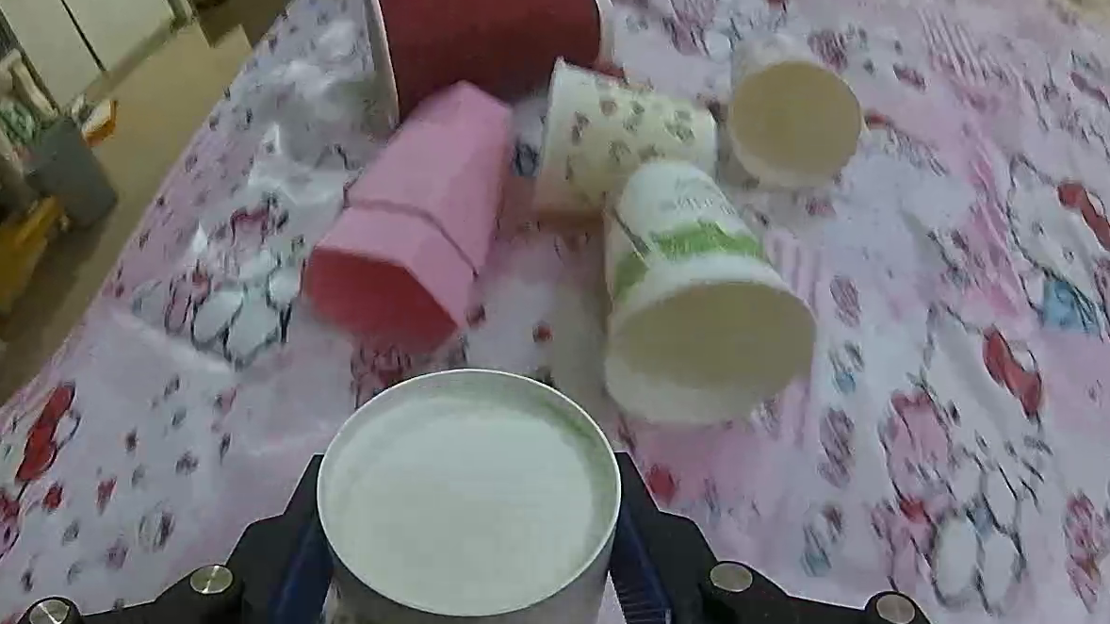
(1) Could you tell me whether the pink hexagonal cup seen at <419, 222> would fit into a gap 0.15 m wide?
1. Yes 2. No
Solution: 1
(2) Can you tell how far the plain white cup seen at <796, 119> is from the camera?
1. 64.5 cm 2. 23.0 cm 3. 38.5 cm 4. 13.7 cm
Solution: 2
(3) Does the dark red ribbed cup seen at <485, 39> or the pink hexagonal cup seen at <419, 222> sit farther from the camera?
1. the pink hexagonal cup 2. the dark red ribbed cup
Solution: 2
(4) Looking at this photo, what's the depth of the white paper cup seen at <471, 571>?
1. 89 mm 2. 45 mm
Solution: 1
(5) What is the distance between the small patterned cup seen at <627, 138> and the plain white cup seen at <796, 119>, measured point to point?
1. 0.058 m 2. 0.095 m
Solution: 2
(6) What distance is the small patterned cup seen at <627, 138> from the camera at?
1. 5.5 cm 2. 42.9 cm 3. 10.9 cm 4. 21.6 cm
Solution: 4
